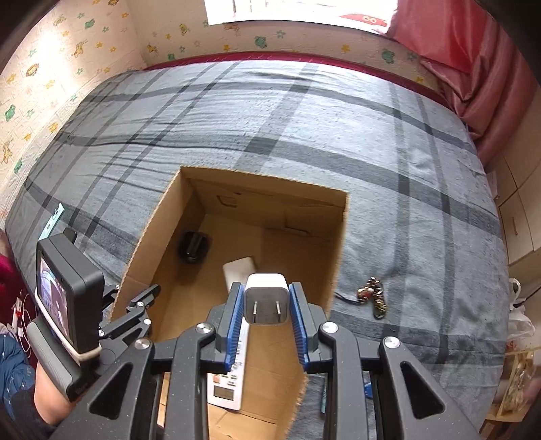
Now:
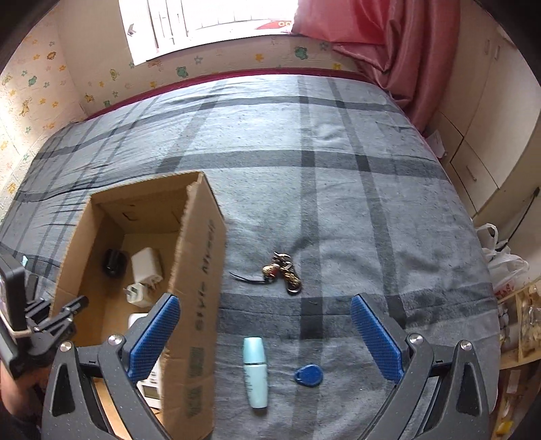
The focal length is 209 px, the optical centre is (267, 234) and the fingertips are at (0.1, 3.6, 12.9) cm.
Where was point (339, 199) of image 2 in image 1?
[425, 236]
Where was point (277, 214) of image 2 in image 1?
[376, 238]
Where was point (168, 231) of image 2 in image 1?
[265, 226]
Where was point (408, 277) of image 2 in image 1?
[457, 322]
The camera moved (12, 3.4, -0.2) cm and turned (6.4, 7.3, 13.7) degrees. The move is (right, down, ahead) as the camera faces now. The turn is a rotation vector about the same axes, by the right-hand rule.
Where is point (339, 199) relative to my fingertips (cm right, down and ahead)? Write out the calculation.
In image 1: (425, 236)
Lens distortion: too large to triangulate
Depth by eye ≈ 33.0 cm
Right of the camera ≈ 12.0 cm
Down from the camera ≈ -5.9 cm
Offset = (right, down, depth) - fingertips = (12.0, -5.9, 33.0) - (0.1, 3.6, 12.9) = (11.9, -9.5, 20.1) cm
Is that point where the fingertips would close? no
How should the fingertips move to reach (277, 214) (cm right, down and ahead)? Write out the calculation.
In image 1: (376, 238)
Lens distortion: too large to triangulate
Depth by eye ≈ 32.4 cm
Right of the camera = (x - centre x) * depth / focal length = (277 - 267) * 32.4 / 209 = 1.6 cm
Down from the camera = (y - centre y) * depth / focal length = (214 - 234) * 32.4 / 209 = -3.1 cm
Offset = (right, down, depth) - fingertips = (1.6, -3.1, 32.4) - (0.1, 3.6, 12.9) = (1.5, -6.7, 19.5) cm
Is that point where the fingertips would close? no
